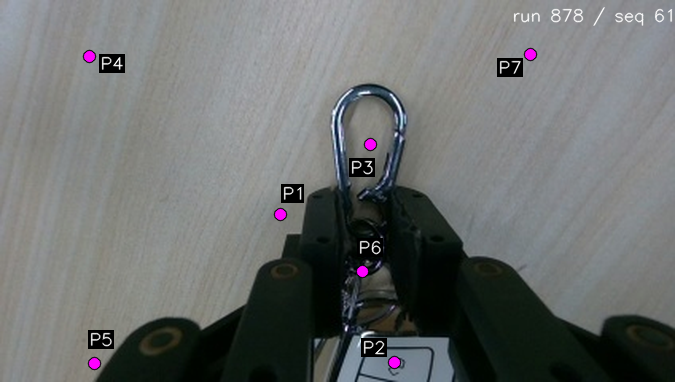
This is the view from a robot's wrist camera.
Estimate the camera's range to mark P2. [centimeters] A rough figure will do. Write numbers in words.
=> Nine centimetres
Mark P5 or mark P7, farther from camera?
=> Mark P5
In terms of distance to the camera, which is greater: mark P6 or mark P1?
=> Mark P1
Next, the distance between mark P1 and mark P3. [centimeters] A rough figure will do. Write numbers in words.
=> Four centimetres
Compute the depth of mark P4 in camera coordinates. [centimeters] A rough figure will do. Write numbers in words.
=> Eleven centimetres
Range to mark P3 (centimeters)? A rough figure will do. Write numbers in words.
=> Ten centimetres
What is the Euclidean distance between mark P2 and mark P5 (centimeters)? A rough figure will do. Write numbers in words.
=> Twelve centimetres
